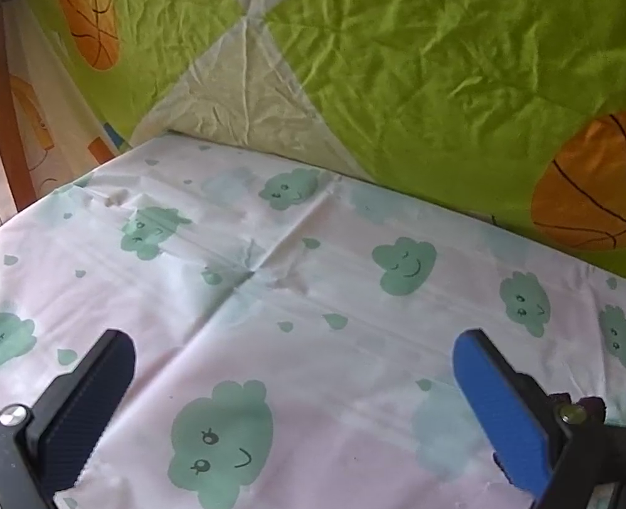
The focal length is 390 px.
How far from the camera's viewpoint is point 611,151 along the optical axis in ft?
0.67

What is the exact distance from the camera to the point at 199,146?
1.229ft

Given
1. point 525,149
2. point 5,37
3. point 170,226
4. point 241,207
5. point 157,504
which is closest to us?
point 157,504

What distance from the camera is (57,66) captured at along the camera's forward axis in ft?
1.36

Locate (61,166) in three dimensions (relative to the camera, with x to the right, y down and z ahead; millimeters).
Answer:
(-435, -145, 547)

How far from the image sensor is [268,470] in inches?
5.87

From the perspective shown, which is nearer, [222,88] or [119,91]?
[222,88]

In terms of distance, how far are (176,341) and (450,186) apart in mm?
232

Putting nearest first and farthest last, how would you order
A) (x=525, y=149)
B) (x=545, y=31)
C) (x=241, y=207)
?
(x=545, y=31) < (x=525, y=149) < (x=241, y=207)

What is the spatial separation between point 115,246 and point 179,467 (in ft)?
0.54

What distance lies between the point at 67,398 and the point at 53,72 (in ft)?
1.86

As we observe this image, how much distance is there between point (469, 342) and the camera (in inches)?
4.11

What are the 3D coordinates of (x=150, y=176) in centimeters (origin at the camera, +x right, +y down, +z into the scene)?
(-14.9, -7.1, 32.4)

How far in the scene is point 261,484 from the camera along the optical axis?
143 millimetres

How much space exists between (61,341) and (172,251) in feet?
0.32

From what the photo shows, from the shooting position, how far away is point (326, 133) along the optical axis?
30.6 centimetres

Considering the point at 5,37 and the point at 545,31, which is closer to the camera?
the point at 545,31

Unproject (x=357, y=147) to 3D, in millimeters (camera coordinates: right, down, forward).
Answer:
(37, -87, 302)

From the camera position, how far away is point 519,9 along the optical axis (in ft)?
0.58

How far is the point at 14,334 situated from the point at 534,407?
0.25 metres

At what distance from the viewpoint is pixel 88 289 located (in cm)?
21.2

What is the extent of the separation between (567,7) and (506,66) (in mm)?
62
